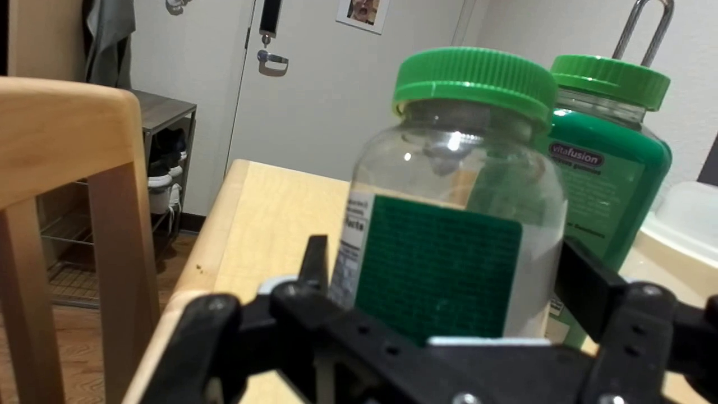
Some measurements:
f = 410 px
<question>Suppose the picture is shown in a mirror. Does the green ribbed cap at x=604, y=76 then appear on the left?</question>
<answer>yes</answer>
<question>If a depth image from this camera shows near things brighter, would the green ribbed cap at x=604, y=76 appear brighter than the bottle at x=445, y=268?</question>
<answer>no</answer>
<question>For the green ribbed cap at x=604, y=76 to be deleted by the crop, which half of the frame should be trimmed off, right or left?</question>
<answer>right</answer>
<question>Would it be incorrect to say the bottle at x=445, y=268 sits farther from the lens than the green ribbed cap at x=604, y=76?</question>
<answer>yes</answer>
